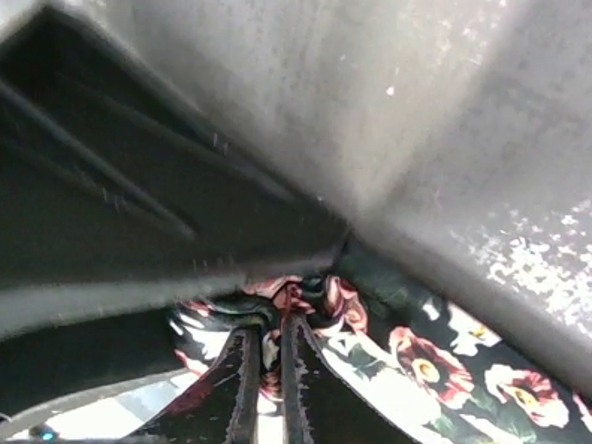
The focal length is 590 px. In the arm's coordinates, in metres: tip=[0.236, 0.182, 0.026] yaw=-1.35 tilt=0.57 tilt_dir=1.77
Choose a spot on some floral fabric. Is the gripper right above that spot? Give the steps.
Floral fabric: at (413, 353)
Spot straight below the gripper: (316, 275)
Offset right in the image ≈ 0.033 m
Offset up in the image ≈ -0.001 m
Image right, in the arm's axes = (cos(yaw), sin(yaw)) = (cos(-1.35), sin(-1.35)) = (0.219, -0.976)
Image up, in the arm's axes = (-sin(yaw), cos(yaw)) = (0.976, 0.219)
Move = offset right × image right + offset up × image up = 0.033 × (0.219, -0.976) + (-0.001) × (0.976, 0.219) = (0.006, -0.032) m
Goal = tip + move = (0.236, 0.182) + (0.006, -0.032) = (0.242, 0.150) m
Distance to move = √(0.006² + (-0.032)²) = 0.033 m
Lined up (within 0.02 m)? 0.033 ≥ 0.02, so no
